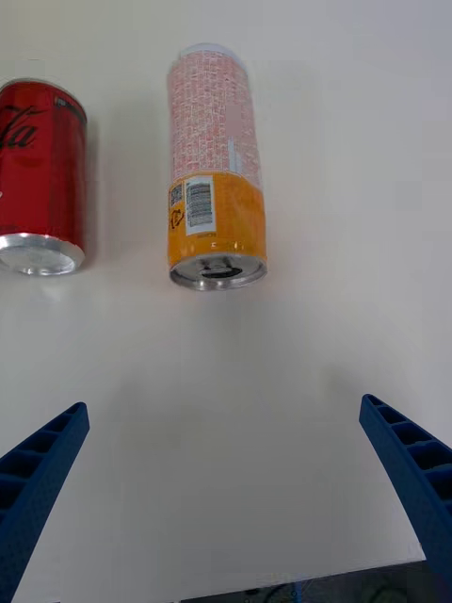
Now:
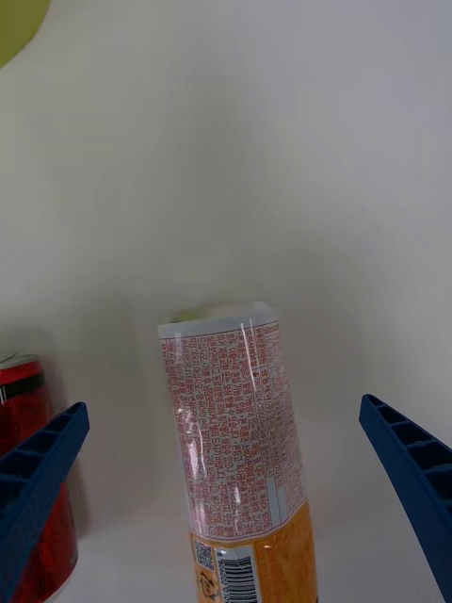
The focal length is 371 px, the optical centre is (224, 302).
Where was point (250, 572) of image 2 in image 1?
[208, 192]
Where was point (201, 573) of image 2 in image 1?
[173, 212]
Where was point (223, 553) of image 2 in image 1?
[190, 182]
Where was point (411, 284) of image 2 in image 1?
[353, 100]
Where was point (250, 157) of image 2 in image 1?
[243, 26]
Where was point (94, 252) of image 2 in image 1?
[128, 76]
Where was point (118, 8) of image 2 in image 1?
out of view
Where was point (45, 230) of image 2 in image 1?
[97, 63]
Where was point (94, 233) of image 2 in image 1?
[131, 65]
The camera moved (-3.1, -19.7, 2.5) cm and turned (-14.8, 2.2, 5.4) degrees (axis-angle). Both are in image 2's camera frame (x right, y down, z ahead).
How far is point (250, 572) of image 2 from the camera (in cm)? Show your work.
In image 1: (208, 192)
Lens distortion: small
Corrected for the turn = (208, 192) rotated by (14.8, -2.2, -5.4) degrees = (174, 79)
Disparity in y = 79 - 572 = -493 px
Pixels from centre = 79 - 302 = -223 px
Depth = (focal length × move down - pixels from centre × move ahead) / disparity = (371 × (-19.7) - (-223) × 2.5) / (-493) = (-7308.7 - (-557.5)) / (-493) = -6751.2 / (-493) = 13.7 cm
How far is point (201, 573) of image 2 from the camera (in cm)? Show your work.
In image 1: (173, 212)
Lens distortion: small
Corrected for the turn = (173, 212) rotated by (14.8, -2.2, -5.4) degrees = (138, 107)
Disparity in y = 107 - 573 = -466 px
Pixels from centre = 107 - 302 = -195 px
Depth = (focal length × move down - pixels from centre × move ahead) / disparity = (371 × (-19.7) - (-195) × 2.5) / (-466) = (-7308.7 - (-487.5)) / (-466) = -6821.2 / (-466) = 14.6 cm
